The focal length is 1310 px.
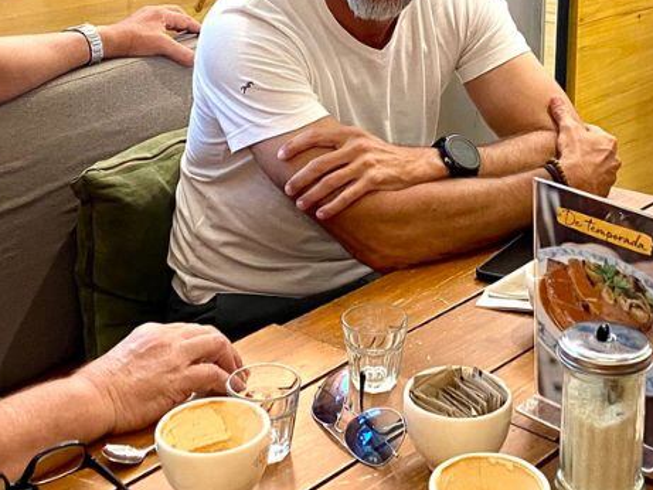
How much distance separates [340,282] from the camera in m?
2.34

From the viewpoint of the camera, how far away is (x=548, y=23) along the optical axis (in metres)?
6.82

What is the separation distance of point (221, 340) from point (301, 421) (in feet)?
0.47

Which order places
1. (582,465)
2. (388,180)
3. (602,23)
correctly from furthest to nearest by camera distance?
(602,23) → (388,180) → (582,465)

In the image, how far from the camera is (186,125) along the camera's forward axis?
272 centimetres

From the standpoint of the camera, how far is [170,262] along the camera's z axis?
7.98 ft

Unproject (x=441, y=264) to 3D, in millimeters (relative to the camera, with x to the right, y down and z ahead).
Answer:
(183, 30, 2083)

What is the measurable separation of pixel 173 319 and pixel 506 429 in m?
1.10

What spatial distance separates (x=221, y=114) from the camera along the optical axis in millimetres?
2222

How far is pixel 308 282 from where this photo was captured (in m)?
2.34

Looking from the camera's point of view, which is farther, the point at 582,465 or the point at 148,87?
the point at 148,87

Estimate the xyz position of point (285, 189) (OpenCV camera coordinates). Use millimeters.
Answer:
(-67, -93, 2151)

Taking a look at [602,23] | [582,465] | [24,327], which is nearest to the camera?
[582,465]

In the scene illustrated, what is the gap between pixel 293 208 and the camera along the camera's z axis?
227 centimetres

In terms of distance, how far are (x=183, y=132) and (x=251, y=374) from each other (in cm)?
118

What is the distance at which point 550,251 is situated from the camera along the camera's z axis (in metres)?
1.53

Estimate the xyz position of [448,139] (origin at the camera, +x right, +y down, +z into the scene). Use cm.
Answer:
(21, -18, 224)

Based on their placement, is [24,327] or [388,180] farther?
[24,327]

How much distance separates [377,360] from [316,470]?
0.20m

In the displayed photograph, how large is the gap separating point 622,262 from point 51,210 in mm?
1350

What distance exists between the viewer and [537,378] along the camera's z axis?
1.59 metres

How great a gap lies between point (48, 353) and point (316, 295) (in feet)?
1.90
